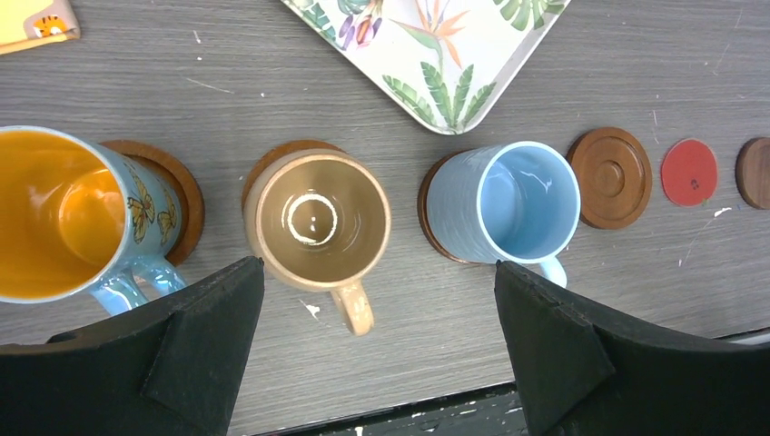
Taken left-right from the claw, the tan cup @ (x=313, y=200) is located 5.6 cm left.
Along the tool axis, the ringed wooden coaster @ (x=148, y=154) sits beyond the tool tip by 14.7 cm.
For alignment with the pearly blue cup @ (x=504, y=191), the direction of travel is right.
Laterally, the ringed wooden coaster @ (x=148, y=154) lies away from the gripper tips by 17.8 cm left.
The pearly blue cup @ (x=504, y=191) is at a depth of 37.5 cm.
